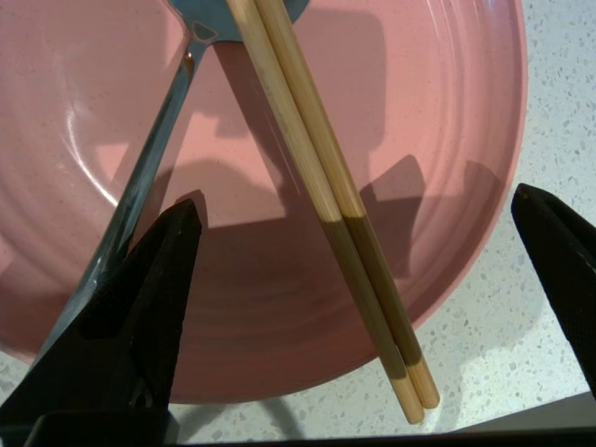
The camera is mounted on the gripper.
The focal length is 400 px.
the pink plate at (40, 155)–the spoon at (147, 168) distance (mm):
30
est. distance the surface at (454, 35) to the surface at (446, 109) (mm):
31
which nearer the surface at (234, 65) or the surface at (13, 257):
surface at (13, 257)
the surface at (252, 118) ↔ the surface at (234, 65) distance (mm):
19
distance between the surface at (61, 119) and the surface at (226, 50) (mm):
57
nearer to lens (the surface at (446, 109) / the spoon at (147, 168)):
spoon at (147, 168)
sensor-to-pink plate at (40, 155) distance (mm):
126
